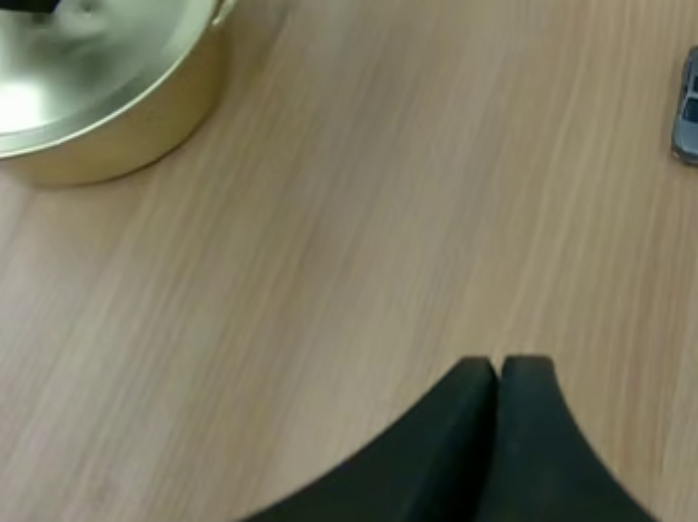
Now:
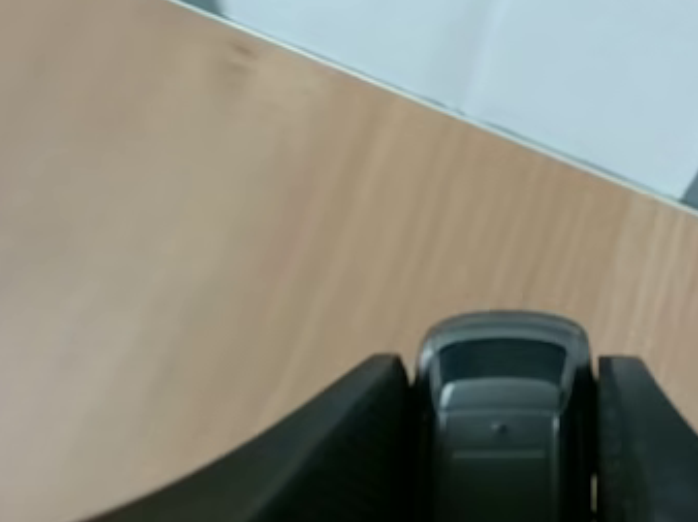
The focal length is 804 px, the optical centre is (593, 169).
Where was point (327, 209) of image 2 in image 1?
[574, 15]
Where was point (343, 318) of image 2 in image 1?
[596, 63]
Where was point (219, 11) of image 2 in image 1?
out of view
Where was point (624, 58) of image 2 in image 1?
out of view
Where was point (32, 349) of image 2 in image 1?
[445, 93]
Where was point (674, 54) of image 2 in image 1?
out of view
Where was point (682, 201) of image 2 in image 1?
out of view
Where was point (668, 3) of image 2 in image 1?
out of view
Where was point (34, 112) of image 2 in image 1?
out of view
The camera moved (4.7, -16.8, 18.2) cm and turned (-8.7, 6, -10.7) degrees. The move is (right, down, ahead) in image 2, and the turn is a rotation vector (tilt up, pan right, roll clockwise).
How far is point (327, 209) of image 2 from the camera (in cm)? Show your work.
Same point in image 1: (574, 15)
Lens distortion: small
Corrected for the turn = (574, 15) rotated by (8.7, -6, 10.7) degrees = (529, -126)
Parallax in y = -126 − 209 = -335 px
Pixels from centre = -126 − 169 = -295 px
Depth = (focal length × move down − pixels from centre × move ahead) ÷ parallax = (804 × (-16.8) − (-295) × 18.2) ÷ (-335) = (-13507.2 − (-5369)) ÷ (-335) = -8138.2 ÷ (-335) = 24.3 cm
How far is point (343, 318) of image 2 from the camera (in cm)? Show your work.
Same point in image 1: (596, 63)
Lens distortion: small
Corrected for the turn = (596, 63) rotated by (8.7, -6, 10.7) degrees = (543, -70)
Parallax in y = -70 − 318 = -388 px
Pixels from centre = -70 − 169 = -239 px
Depth = (focal length × move down − pixels from centre × move ahead) ÷ parallax = (804 × (-16.8) − (-239) × 18.2) ÷ (-388) = (-13507.2 − (-4349.8)) ÷ (-388) = -9157.4 ÷ (-388) = 23.6 cm
